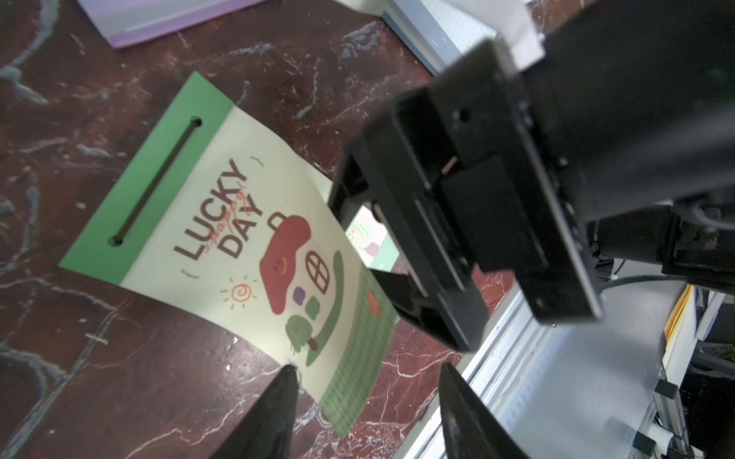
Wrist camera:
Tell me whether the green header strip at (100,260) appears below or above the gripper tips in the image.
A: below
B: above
B
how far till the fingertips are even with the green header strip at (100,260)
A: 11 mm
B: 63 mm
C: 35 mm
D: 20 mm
C
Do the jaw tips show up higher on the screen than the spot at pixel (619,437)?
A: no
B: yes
B
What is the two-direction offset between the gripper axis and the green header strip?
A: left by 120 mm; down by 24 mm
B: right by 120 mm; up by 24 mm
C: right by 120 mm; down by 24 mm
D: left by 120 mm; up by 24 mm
D
